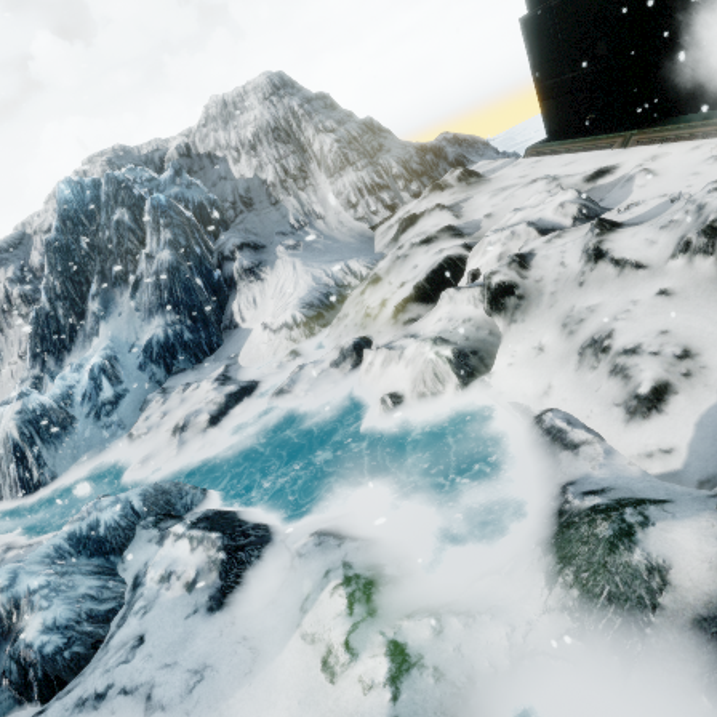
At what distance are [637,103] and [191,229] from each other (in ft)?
35.9

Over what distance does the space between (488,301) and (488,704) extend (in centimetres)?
500

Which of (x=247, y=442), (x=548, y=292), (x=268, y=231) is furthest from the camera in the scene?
(x=268, y=231)

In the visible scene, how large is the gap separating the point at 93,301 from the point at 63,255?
1.96 m

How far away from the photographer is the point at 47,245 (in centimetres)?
1481

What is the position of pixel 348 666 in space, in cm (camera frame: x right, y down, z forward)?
(-7, 229, 370)

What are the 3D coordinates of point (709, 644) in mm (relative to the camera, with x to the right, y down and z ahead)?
(2090, 1700, 2896)

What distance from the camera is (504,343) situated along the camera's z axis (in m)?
6.74

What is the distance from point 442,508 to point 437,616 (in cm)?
144

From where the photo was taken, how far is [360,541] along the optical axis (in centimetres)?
493

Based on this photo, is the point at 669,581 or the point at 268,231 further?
the point at 268,231

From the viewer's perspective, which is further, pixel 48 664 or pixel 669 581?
pixel 48 664

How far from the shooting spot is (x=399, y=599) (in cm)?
419

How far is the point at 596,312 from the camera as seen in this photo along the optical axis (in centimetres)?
574

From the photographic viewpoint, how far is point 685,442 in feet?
13.5

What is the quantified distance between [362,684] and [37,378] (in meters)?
13.0

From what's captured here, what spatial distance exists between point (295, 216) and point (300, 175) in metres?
1.42

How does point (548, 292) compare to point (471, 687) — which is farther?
point (548, 292)

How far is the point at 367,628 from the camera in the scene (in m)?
3.95

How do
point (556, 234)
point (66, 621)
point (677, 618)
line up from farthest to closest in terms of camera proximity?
point (556, 234)
point (66, 621)
point (677, 618)

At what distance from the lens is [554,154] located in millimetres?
11985

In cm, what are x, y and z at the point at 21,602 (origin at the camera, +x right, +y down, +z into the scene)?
(-356, 260, 542)

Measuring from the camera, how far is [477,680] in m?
3.37
